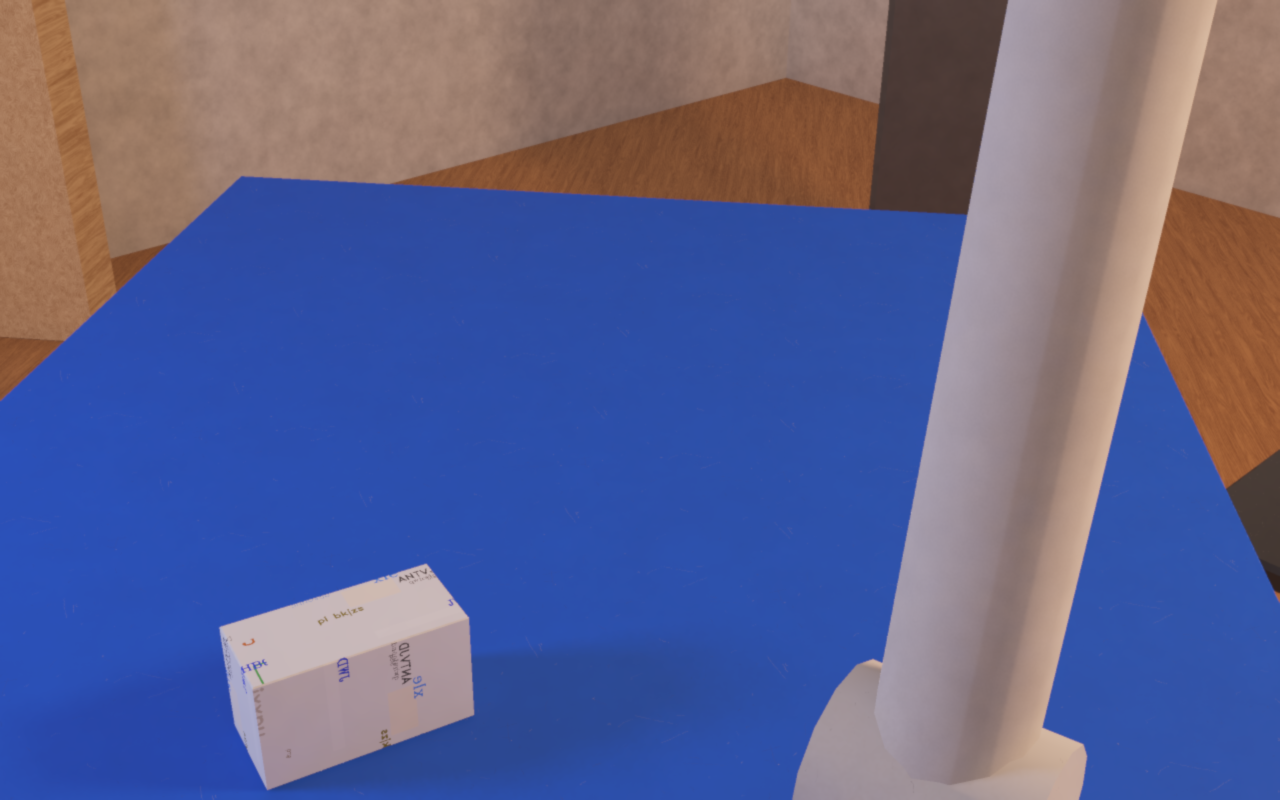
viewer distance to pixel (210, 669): 0.94m.
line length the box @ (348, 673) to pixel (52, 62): 2.22m.
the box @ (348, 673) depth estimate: 0.84m.
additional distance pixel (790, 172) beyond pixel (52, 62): 1.24m.
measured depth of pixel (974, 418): 0.60m.
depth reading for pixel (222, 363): 1.33m.
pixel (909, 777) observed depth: 0.66m.
